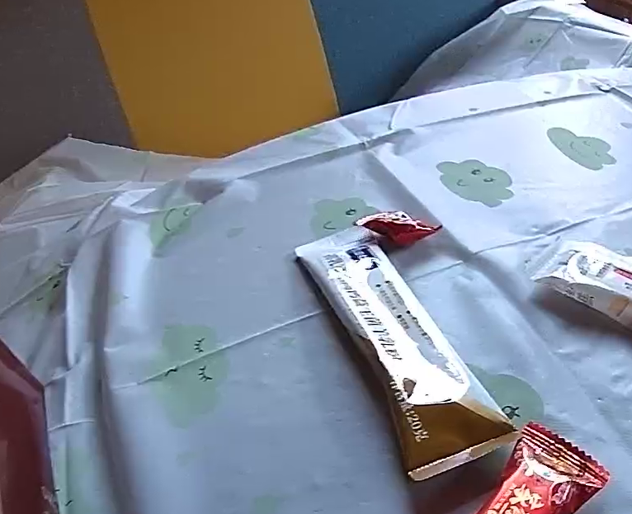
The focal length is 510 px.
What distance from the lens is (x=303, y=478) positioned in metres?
0.182

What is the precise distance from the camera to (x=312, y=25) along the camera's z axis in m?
0.875

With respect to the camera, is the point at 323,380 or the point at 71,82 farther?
the point at 71,82

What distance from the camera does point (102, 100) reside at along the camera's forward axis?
863mm

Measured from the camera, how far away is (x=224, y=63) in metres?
0.880

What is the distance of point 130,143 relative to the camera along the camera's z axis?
2.975 ft

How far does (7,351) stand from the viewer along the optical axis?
25.0 centimetres

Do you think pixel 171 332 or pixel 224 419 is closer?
pixel 224 419

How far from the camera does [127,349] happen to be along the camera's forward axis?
266mm

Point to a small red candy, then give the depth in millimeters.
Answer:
[398,228], 281 millimeters

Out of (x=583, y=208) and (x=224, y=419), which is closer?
(x=224, y=419)

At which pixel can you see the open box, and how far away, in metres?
(24, 451), 0.195 metres

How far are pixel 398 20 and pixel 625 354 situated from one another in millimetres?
859

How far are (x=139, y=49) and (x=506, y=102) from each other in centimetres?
69.0

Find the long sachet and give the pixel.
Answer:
[403,352]

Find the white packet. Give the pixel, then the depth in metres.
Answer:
(627, 294), 0.201 metres

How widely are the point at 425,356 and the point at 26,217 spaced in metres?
0.495

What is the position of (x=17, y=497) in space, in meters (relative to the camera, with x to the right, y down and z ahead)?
(-0.125, 0.083, 0.162)

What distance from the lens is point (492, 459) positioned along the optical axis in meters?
0.167

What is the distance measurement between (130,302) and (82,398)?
0.217ft

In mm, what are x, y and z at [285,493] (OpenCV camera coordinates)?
(-14, 88, 178)
